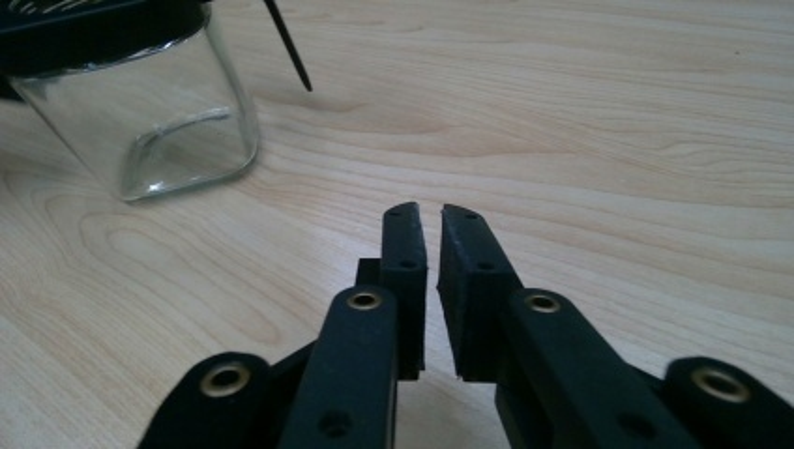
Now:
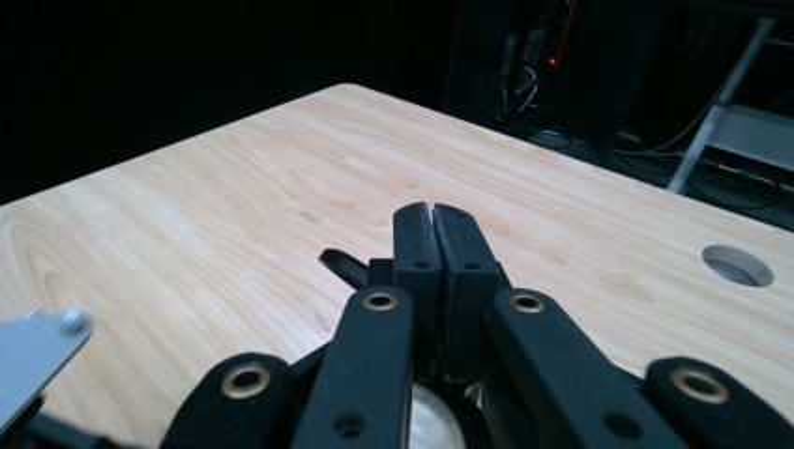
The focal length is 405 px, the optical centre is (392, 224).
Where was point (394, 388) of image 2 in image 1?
on the gripper
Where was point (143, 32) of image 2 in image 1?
out of view
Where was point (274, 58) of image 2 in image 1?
out of view
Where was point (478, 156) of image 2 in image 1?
out of view
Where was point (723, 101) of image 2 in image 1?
out of view
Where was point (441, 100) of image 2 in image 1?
out of view
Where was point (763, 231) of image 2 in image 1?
out of view
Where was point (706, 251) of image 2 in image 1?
out of view
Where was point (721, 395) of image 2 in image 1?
on the gripper
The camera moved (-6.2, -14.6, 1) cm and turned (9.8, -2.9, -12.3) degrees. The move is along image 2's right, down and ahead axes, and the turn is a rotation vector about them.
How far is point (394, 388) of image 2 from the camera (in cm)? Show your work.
Same point in image 1: it moves with the camera, so can't triangulate
Depth ≈ 5.2 cm
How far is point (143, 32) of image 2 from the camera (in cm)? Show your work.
Same point in image 1: out of view, so can't triangulate
Depth ≈ 83.8 cm
